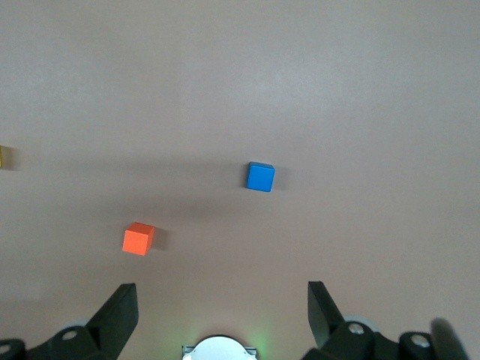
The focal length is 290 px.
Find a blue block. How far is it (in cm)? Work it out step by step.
Location: (260, 172)
Endpoints: (258, 190), (262, 164)
Size in pixels = √((262 − 258)² + (190 − 164)²) = 26 px
Actual size ≈ 5.3 cm
Distance = focal length × actual size / size in pixels = 290 × 5.3 / 26 = 59.1 cm
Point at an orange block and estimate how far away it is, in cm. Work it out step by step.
Location: (139, 235)
Endpoints: (134, 253), (141, 223)
Size in pixels = √((141 − 134)² + (253 − 223)²) = 31 px
Actual size ≈ 6.5 cm
Distance = focal length × actual size / size in pixels = 290 × 6.5 / 31 = 60.8 cm
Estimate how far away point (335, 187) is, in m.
0.640
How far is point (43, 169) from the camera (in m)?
0.635
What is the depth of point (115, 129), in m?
0.616
